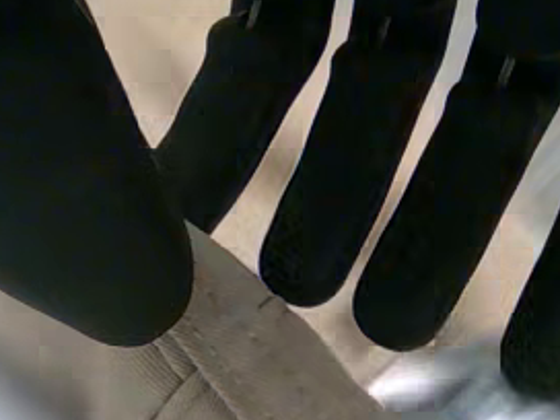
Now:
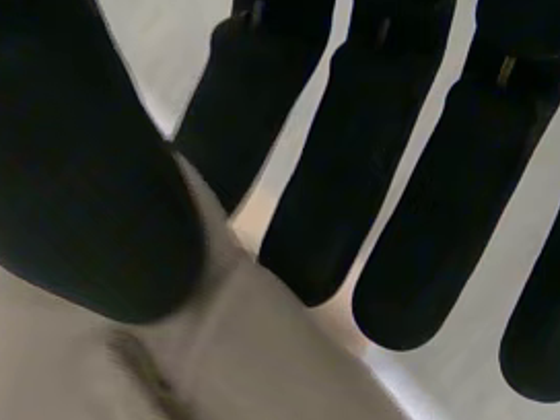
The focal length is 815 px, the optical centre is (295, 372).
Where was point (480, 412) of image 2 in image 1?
out of view
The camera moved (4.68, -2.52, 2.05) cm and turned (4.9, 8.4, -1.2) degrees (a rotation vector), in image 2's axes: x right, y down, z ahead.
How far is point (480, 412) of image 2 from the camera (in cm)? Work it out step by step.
Same point in image 1: out of view, so can't triangulate
Depth ≈ 60.0 cm
